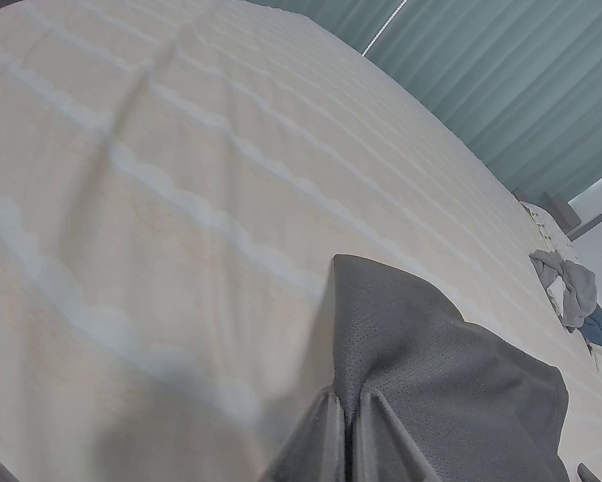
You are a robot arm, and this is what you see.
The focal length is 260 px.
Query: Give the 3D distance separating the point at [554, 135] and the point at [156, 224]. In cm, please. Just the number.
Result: 192.2
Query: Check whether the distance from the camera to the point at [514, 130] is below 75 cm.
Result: no
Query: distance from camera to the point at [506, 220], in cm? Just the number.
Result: 59.6
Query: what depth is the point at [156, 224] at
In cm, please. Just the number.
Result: 12.4
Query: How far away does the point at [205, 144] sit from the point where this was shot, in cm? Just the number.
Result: 17.2
